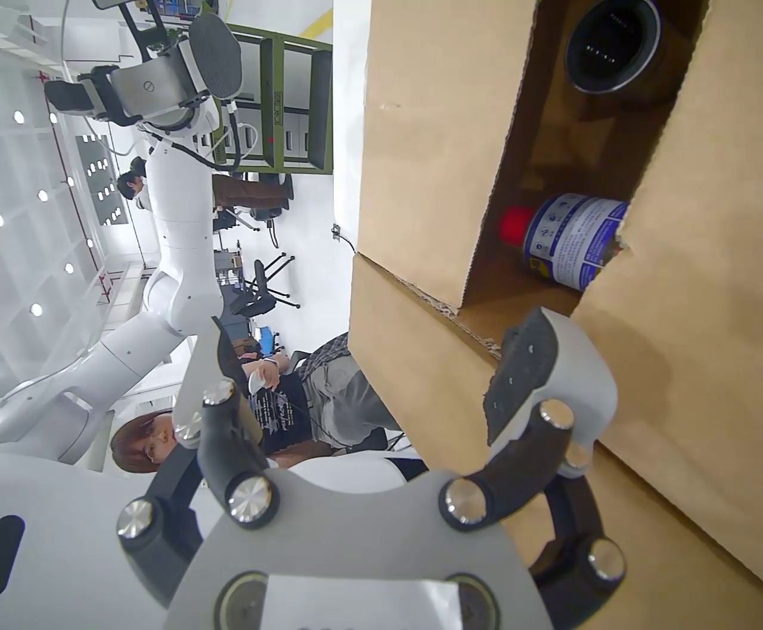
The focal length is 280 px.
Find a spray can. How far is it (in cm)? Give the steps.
Pixel: (568, 239)
Edges: (553, 279), (567, 193)
Span in pixels = √((567 - 553)² + (279 - 193)²) = 87 px
Real span ≈ 6.0 cm
Distance from the camera = focal length · real span / span in pixels = 280 · 6.0 / 87 = 19.3 cm
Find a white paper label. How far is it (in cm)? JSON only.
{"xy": [295, 602], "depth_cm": 4.2}
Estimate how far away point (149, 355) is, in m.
0.462
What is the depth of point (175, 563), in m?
0.053
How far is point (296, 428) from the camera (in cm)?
103.3
